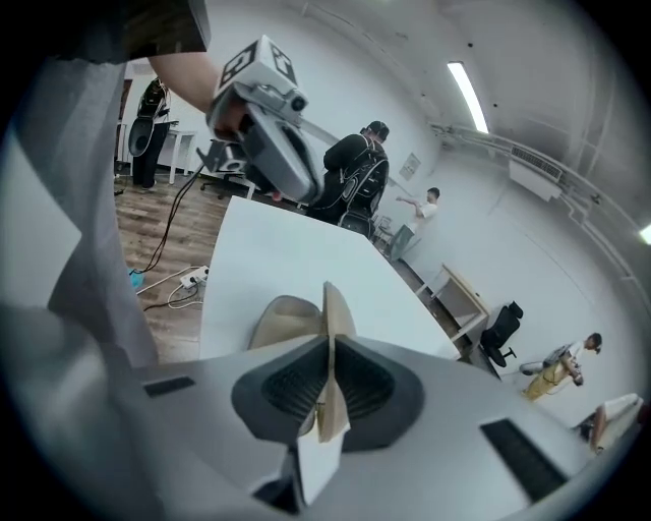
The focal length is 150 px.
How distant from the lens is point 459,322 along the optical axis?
225.4 centimetres

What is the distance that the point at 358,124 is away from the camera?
2.105m

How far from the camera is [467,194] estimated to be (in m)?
2.404

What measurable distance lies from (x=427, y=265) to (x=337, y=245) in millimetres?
3192

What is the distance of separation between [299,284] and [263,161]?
0.218 m

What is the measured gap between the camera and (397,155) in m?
2.627

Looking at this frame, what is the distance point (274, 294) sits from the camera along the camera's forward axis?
0.791 feet

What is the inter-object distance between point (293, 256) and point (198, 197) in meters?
1.932

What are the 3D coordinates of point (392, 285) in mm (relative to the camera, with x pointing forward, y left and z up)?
(485, -205, -93)

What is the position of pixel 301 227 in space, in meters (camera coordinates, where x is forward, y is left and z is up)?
(0.485, 0.091, 0.096)

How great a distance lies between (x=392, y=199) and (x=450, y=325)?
2.842 meters

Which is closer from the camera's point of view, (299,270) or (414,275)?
(299,270)

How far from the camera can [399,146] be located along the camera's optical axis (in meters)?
2.509

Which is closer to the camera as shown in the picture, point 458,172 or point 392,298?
point 392,298

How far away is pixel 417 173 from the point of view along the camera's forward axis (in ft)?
9.859

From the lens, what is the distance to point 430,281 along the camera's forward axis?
7.359ft

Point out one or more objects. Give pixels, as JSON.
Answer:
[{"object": "case", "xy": [286, 316]}]

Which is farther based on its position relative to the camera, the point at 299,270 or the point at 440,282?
the point at 440,282
